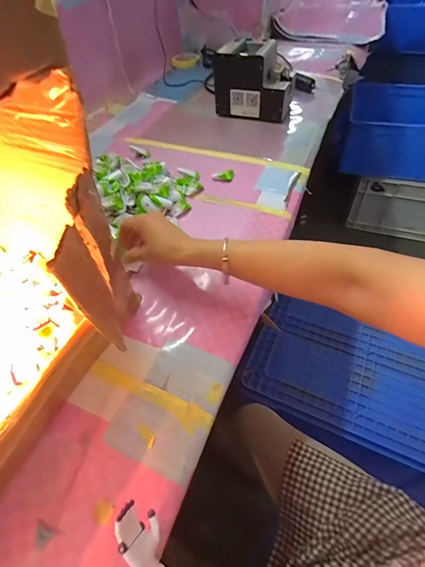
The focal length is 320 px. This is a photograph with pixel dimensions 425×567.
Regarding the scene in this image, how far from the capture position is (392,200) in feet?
4.746

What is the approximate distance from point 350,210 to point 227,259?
4.539 feet

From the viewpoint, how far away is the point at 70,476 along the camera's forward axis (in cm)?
32.8

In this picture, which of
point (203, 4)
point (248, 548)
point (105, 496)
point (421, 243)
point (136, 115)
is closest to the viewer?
point (105, 496)

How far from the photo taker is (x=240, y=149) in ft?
2.841

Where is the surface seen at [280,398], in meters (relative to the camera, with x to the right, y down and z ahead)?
(0.166, 0.279, 0.767)

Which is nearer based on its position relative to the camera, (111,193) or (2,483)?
(2,483)

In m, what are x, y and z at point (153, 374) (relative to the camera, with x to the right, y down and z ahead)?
(-0.074, 0.115, 0.398)

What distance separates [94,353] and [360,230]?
154.6cm

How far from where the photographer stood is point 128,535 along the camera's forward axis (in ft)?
0.818

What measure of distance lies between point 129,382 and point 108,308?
0.336ft

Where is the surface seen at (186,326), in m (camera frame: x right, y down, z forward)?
(-0.037, 0.060, 0.445)

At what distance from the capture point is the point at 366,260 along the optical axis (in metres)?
0.309

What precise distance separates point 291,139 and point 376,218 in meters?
0.940

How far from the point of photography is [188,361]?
40.7cm

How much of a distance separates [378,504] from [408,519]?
0.124 feet

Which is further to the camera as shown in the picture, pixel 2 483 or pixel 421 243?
pixel 421 243

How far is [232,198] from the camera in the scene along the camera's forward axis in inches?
24.74

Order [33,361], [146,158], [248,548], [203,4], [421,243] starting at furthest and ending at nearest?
1. [421,243]
2. [203,4]
3. [248,548]
4. [146,158]
5. [33,361]

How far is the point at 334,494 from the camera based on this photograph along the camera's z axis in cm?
48.5

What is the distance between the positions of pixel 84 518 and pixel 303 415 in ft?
1.853

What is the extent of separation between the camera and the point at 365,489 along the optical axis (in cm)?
47.8
